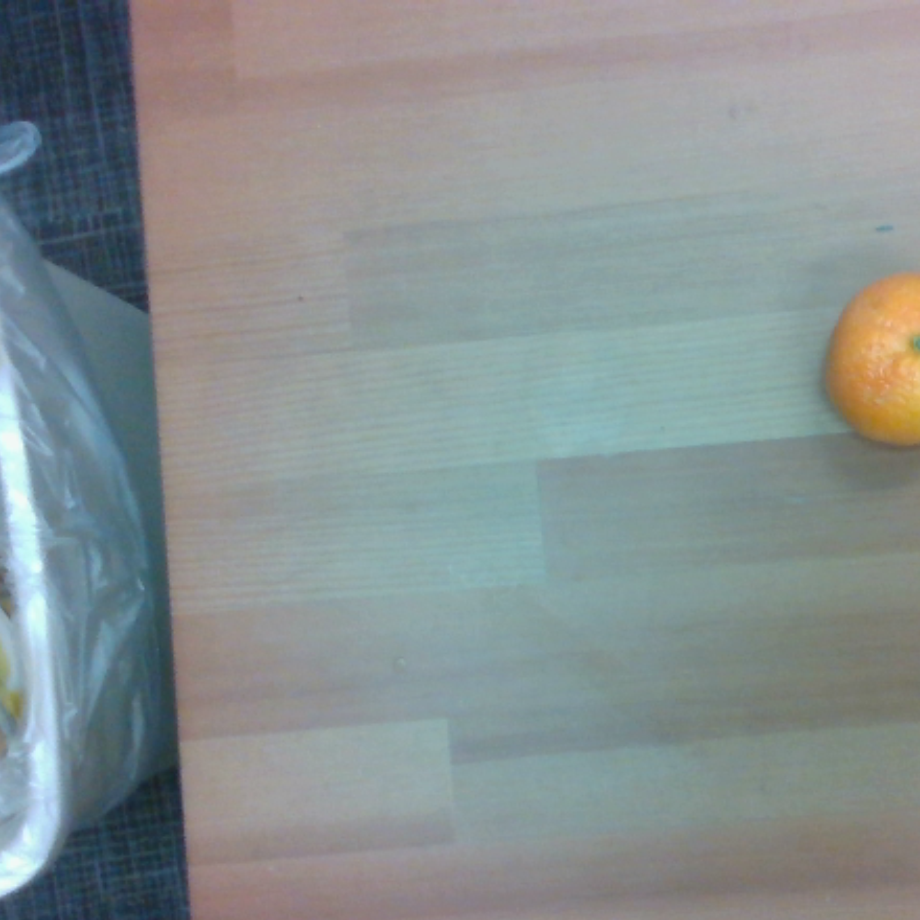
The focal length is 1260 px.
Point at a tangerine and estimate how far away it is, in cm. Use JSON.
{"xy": [906, 360], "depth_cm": 39.3}
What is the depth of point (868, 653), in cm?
43.2
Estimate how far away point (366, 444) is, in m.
0.439
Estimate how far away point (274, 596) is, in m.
0.437
